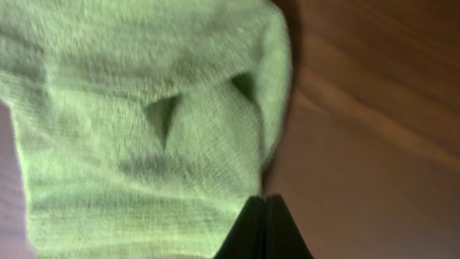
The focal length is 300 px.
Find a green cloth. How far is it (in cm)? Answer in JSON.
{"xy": [129, 56], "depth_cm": 21.0}
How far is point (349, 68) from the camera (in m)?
0.232
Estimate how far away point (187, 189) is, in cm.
21.8
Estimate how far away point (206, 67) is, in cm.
20.3
